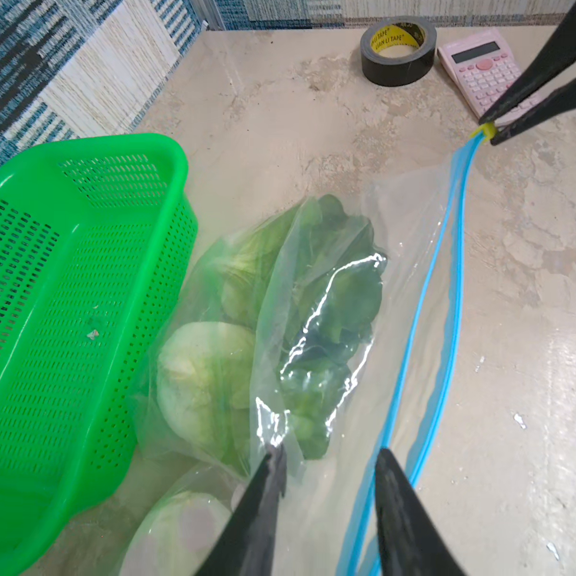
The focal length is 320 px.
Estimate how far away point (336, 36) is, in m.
0.538
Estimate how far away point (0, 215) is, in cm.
37.4
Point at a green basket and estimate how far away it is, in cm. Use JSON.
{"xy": [20, 332], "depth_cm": 38.2}
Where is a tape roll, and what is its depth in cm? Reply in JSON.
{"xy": [404, 30], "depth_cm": 48.0}
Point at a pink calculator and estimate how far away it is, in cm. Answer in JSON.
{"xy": [477, 61], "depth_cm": 43.5}
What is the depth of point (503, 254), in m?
0.328
